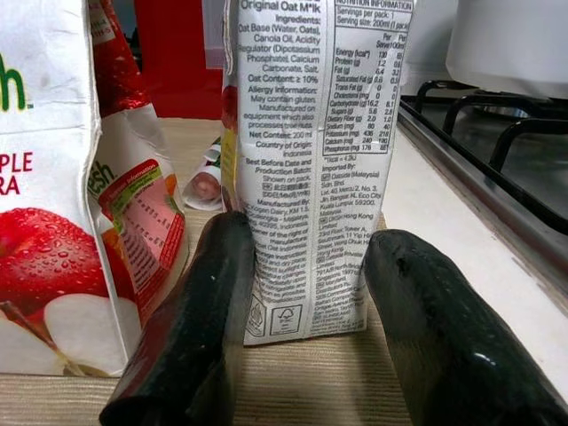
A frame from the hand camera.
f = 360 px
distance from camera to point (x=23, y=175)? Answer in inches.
3.3

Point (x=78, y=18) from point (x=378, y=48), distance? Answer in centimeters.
7.2

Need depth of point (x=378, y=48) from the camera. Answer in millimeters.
85

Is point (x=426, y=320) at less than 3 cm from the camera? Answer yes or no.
No

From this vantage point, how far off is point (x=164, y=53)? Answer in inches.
13.0

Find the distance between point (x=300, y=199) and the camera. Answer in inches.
3.6

